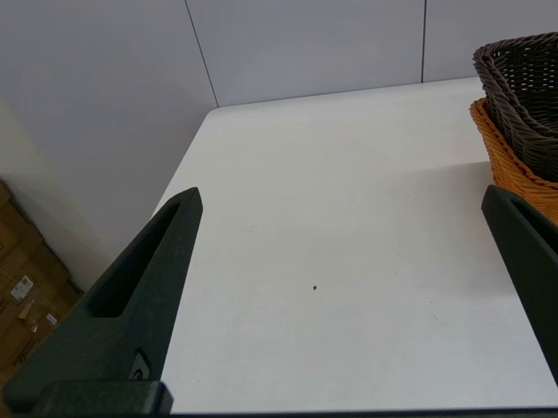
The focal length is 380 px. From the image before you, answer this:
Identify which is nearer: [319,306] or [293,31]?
[319,306]

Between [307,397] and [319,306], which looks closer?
[307,397]

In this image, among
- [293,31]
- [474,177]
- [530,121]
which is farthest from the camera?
[293,31]

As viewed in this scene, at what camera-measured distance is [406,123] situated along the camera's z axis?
1.902 feet

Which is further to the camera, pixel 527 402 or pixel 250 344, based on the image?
pixel 250 344

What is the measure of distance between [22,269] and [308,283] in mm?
979

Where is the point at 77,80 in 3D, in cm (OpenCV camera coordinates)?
(-38.2, -24.5, 76.1)

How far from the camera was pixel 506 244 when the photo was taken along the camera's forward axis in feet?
0.34

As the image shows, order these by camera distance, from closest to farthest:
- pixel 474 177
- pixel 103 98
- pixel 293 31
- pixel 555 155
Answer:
pixel 555 155
pixel 474 177
pixel 293 31
pixel 103 98

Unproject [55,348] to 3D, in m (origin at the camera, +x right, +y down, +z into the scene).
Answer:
(-0.041, 0.026, 0.074)

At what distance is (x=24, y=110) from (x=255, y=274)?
0.70 m

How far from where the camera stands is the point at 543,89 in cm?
42.8

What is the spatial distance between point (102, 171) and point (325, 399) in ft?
2.62

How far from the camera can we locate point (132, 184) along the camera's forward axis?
91.9 centimetres

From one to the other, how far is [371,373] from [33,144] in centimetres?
90.2

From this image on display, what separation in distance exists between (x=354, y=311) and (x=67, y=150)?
792mm

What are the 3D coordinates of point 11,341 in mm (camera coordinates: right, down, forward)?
(-679, 339, 1027)

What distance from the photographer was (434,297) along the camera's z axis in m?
0.33

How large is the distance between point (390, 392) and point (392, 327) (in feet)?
0.19

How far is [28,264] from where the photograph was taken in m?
1.07

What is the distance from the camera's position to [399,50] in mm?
649

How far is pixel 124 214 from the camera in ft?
3.26

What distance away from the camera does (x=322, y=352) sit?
12.28 inches
